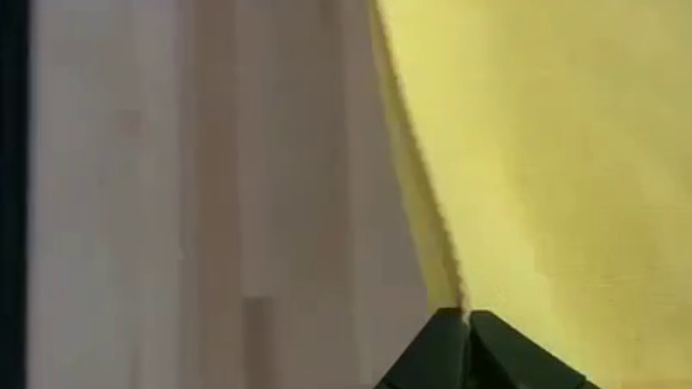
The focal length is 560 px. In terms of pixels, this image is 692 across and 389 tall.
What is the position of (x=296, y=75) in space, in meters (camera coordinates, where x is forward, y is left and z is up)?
(0.215, 0.017, 0.044)

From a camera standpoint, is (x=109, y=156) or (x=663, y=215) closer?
(x=663, y=215)

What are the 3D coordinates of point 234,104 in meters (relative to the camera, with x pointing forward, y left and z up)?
(0.223, 0.041, 0.033)

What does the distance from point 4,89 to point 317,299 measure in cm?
16.6

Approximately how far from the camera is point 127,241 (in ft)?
0.756

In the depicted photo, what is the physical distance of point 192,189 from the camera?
0.224 metres

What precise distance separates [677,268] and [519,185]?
2.20 inches

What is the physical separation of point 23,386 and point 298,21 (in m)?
0.180

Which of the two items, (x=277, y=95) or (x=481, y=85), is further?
(x=277, y=95)

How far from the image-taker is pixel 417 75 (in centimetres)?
19.8

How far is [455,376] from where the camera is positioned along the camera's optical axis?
0.073 metres

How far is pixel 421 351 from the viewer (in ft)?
0.267

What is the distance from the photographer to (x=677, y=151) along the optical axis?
167mm

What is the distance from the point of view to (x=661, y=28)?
6.82 inches

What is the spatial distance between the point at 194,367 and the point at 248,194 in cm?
6.7

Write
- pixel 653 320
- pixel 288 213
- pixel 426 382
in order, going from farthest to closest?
pixel 288 213 > pixel 653 320 > pixel 426 382

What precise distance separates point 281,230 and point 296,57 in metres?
0.064

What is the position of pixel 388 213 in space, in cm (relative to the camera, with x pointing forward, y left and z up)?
(19.7, -1.5, -0.7)

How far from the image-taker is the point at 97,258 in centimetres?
23.4

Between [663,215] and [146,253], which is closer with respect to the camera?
[663,215]

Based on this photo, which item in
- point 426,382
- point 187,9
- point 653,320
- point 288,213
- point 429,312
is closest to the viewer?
point 426,382

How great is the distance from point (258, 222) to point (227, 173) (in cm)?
2.3

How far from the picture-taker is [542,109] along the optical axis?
184 mm
